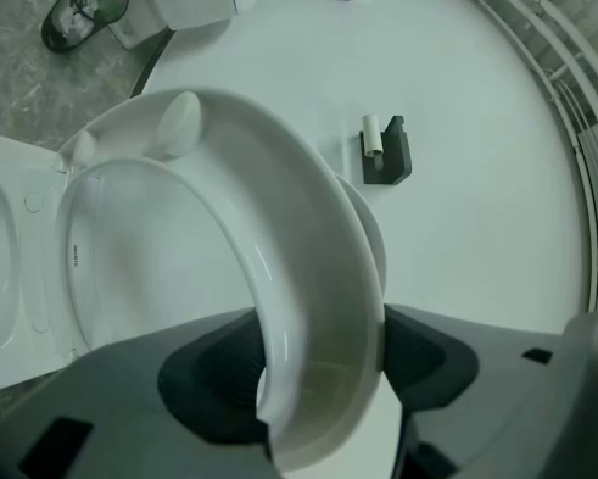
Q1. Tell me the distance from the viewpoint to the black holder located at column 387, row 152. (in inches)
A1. In this image, the depth of the black holder located at column 387, row 152 is roughly 17.8 inches.

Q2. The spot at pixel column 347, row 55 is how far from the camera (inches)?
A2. The spot at pixel column 347, row 55 lies at roughly 19.7 inches from the camera.

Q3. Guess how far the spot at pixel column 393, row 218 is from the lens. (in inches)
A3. The range from the camera to the spot at pixel column 393, row 218 is 18.8 inches.

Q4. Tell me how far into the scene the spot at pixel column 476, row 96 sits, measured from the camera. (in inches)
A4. The spot at pixel column 476, row 96 sits 17.5 inches from the camera.

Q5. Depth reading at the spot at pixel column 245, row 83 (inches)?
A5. Looking through the camera, the spot at pixel column 245, row 83 is about 20.8 inches away.

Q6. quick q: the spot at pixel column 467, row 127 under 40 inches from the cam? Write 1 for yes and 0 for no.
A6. 1

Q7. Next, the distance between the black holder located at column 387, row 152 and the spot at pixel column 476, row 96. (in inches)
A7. distance from the black holder located at column 387, row 152 to the spot at pixel column 476, row 96 is roughly 25.3 inches

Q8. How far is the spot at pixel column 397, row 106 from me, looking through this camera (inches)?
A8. The range from the camera to the spot at pixel column 397, row 106 is 18.9 inches.

